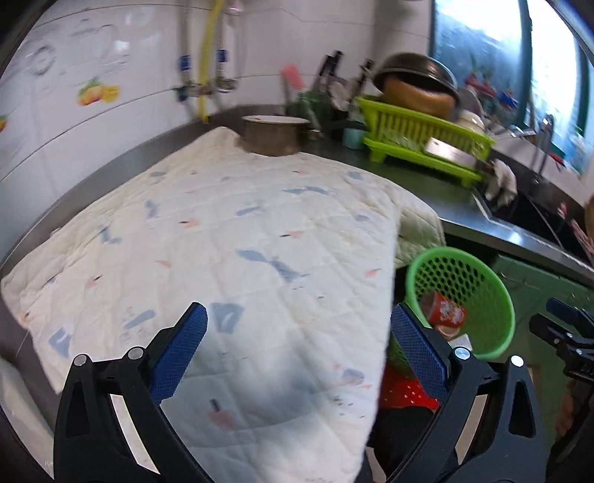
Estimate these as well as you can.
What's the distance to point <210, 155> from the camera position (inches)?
22.4 inches
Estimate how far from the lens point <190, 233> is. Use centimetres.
33.9 centimetres
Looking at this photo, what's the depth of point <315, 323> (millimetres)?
236 millimetres
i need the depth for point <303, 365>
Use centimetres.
20.0 centimetres
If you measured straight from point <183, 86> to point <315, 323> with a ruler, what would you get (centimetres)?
59.3 centimetres
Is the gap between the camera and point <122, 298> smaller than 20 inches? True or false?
true
